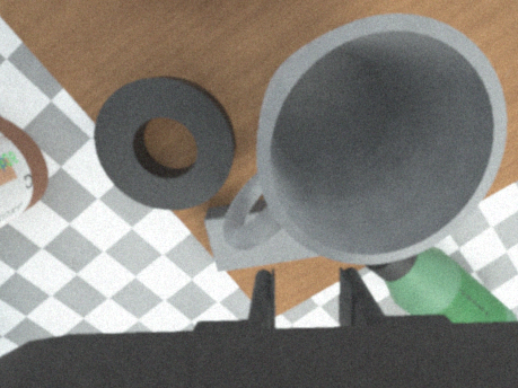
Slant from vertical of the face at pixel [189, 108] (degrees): 90
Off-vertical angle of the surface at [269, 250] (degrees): 90
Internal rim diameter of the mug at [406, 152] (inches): 3
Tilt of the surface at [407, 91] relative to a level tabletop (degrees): 88
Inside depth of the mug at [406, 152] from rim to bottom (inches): 3
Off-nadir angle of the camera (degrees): 21
